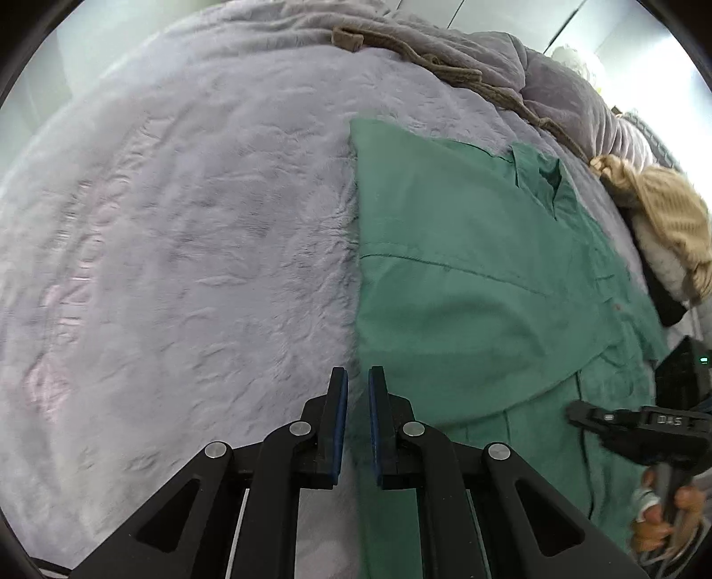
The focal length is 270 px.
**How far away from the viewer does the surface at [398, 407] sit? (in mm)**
90 mm.

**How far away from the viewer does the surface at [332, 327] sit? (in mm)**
133 mm.

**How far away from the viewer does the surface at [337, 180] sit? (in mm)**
166 mm.

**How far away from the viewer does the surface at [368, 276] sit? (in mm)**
142 mm.

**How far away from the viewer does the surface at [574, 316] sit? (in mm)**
207 mm.

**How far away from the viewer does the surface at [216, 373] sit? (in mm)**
111 mm.

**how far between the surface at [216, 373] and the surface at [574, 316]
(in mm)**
295 mm.

